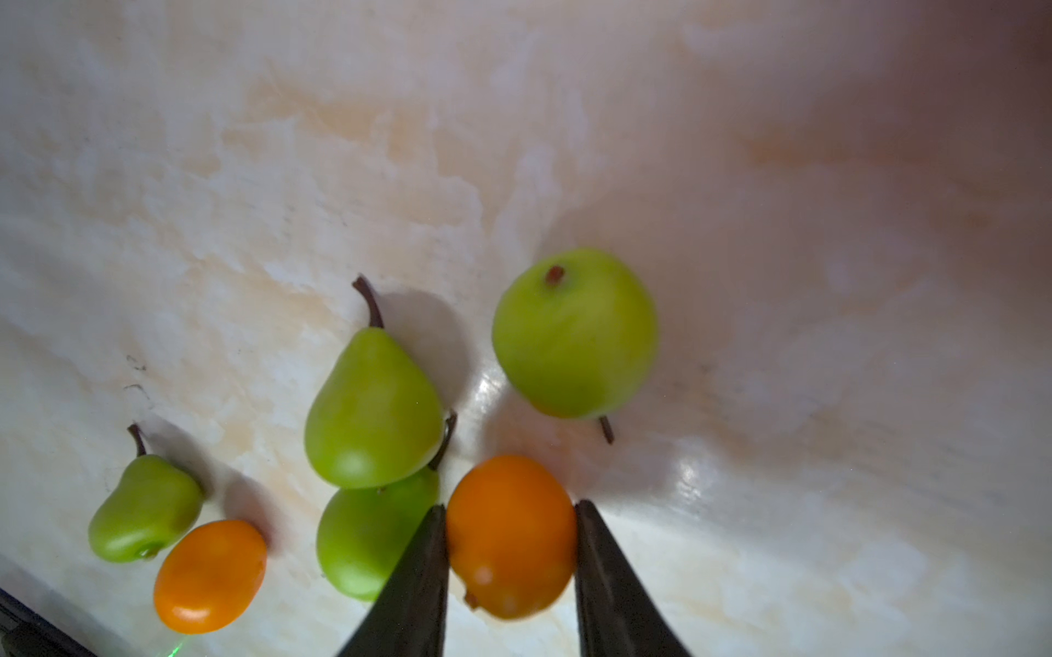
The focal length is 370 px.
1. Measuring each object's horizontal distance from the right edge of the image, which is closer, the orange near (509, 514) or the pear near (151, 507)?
the orange
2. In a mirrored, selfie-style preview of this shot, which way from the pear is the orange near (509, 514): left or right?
left
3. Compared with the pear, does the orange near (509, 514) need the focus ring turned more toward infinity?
no
